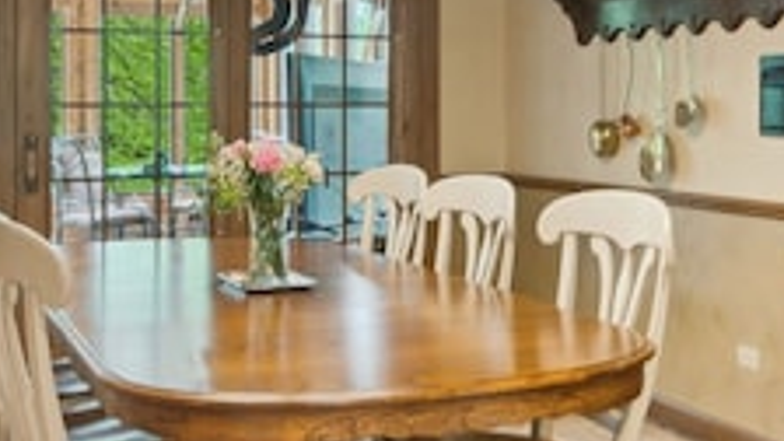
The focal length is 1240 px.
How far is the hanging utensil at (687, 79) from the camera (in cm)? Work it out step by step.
Opposite edges: (690, 32), (690, 134)
Real span ≈ 38.0 cm
Apparent span = 134 - 32 = 102 px
Depth = focal length × real span / apparent span = 1240 × 38.0 / 102 = 462.0 cm
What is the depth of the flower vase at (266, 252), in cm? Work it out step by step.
Opposite edges: (268, 204), (269, 288)
Real span ≈ 22.2 cm
Apparent span = √((269 - 268)² + (288 - 204)²) = 84 px
Depth = focal length × real span / apparent span = 1240 × 22.2 / 84 = 327.7 cm
